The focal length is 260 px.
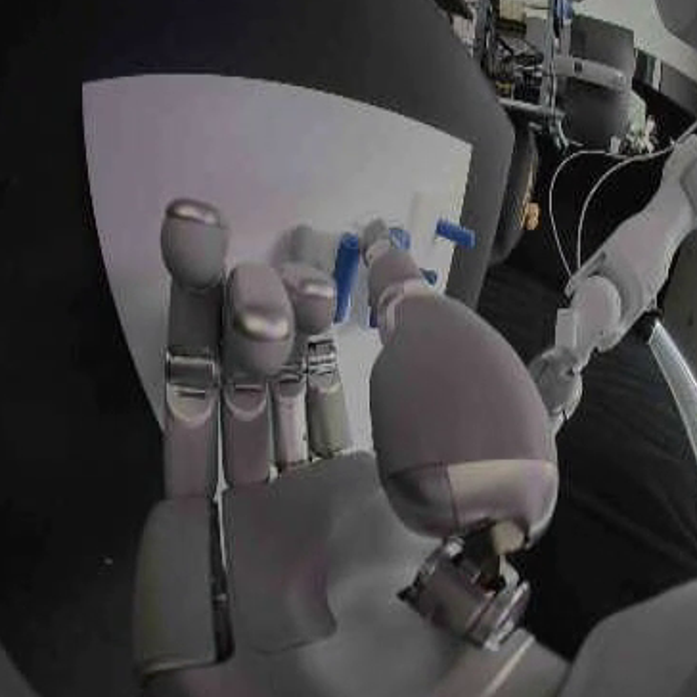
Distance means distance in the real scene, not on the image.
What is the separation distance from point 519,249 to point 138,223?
3.28 meters

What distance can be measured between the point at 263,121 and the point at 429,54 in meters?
0.18

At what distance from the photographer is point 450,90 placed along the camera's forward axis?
0.649ft

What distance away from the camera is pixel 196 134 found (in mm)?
76

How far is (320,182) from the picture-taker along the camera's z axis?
0.432 ft

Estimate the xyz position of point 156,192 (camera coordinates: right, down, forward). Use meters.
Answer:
(-0.075, -0.046, 0.074)

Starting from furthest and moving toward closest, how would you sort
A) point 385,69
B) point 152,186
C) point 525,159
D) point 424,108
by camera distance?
point 525,159
point 424,108
point 385,69
point 152,186

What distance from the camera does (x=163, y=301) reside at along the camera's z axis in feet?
0.31

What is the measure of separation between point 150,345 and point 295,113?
0.11m

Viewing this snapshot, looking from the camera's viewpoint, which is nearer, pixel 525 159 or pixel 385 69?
pixel 385 69

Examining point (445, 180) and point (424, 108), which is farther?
point (445, 180)

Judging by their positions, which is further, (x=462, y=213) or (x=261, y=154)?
(x=462, y=213)

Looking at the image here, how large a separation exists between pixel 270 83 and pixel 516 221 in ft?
5.50

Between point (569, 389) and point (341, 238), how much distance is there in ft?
1.23

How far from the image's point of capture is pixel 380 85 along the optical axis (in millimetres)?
134

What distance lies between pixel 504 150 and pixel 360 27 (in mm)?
526

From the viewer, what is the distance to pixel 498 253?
4.184ft

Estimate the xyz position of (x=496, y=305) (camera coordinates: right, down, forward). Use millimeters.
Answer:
(1196, -251, 1840)

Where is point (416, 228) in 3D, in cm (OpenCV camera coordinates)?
(6.7, -9.2, 23.1)

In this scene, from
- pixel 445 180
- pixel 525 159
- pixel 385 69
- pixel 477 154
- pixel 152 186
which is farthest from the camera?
pixel 525 159

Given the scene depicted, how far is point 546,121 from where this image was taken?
849 mm

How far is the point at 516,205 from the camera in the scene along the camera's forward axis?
1159 mm

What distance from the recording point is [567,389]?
29.7 centimetres
